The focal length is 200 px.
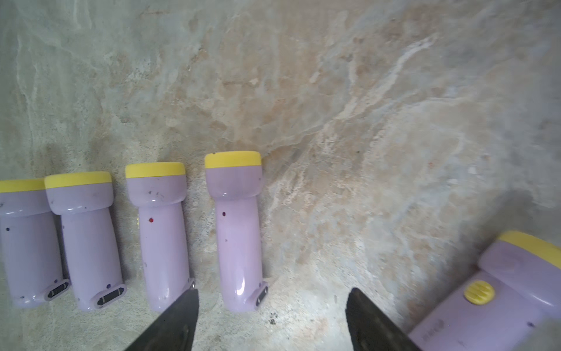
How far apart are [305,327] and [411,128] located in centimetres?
18.5

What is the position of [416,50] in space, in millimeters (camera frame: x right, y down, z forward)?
(113, -98, 154)

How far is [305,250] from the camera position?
176mm

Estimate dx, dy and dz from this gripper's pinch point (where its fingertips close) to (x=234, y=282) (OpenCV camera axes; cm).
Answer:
(-2.9, 2.0, 5.6)

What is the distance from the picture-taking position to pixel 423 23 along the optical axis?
15.2 cm

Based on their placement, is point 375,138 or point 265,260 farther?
point 265,260

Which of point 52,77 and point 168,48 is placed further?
point 52,77

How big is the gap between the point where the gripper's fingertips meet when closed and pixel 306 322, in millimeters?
112

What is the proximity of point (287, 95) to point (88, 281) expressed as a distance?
23.6 centimetres

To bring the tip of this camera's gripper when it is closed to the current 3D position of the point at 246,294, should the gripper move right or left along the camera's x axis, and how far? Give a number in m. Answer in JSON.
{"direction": "left", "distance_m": 0.020}

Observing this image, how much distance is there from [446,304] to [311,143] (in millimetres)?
156

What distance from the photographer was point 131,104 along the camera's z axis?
0.195 metres

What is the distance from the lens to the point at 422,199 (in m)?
0.159

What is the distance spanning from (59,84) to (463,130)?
0.382 meters

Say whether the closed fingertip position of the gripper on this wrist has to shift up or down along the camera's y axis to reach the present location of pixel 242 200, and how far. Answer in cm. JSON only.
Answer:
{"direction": "up", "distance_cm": 3.9}

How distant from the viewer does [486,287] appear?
0.136m

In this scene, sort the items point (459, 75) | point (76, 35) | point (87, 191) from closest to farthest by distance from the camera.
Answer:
point (459, 75)
point (87, 191)
point (76, 35)

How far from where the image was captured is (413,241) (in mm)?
161

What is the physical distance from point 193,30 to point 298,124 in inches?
5.05

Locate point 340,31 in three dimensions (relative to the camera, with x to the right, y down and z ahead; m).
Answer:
(0.057, -0.118, 0.162)

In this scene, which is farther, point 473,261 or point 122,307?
point 122,307

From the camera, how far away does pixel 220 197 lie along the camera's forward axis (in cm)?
14.6

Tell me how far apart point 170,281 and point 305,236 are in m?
0.120

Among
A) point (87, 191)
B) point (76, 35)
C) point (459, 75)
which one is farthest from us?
point (76, 35)

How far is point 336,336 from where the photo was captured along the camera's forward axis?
0.576 feet

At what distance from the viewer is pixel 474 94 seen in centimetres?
14.9

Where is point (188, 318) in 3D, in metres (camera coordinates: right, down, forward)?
(-0.039, 0.058, 0.091)
